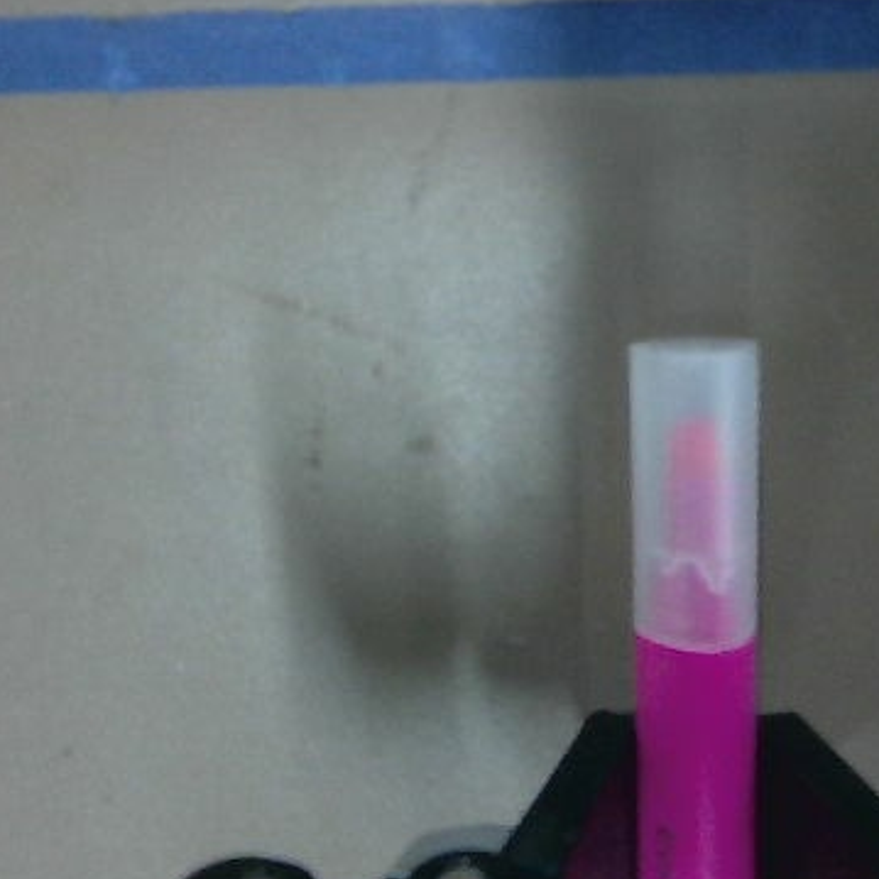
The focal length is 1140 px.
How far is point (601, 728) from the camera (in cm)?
14.1
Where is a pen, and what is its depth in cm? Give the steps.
Pixel: (696, 659)
Endpoints: (635, 645), (757, 645)
Apparent span = 757 - 635 = 122 px
Real span ≈ 1.5 cm
Distance from the camera = focal length · real span / apparent span = 1140 · 1.5 / 122 = 14.0 cm
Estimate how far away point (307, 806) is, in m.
0.17
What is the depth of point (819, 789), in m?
0.12
